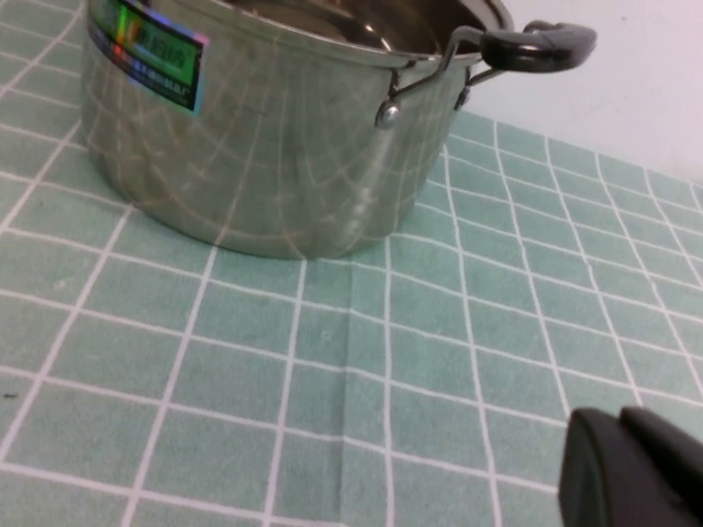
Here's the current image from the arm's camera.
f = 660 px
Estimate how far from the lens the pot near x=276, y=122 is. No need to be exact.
about 31 centimetres

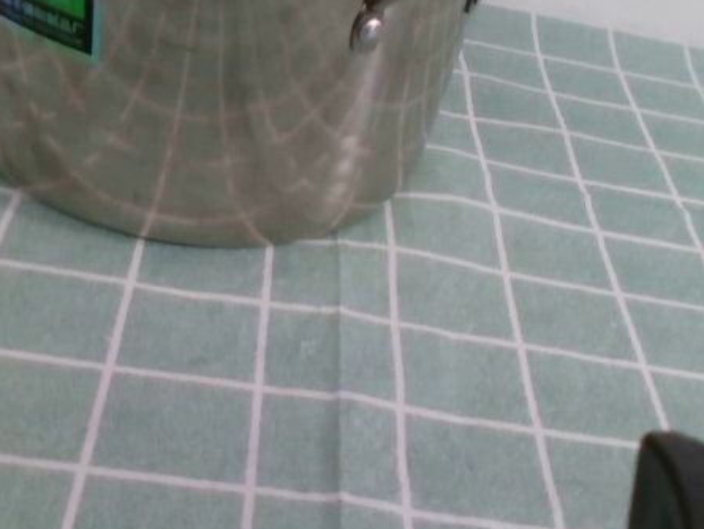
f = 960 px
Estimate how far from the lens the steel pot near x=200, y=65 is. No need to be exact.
about 31 centimetres

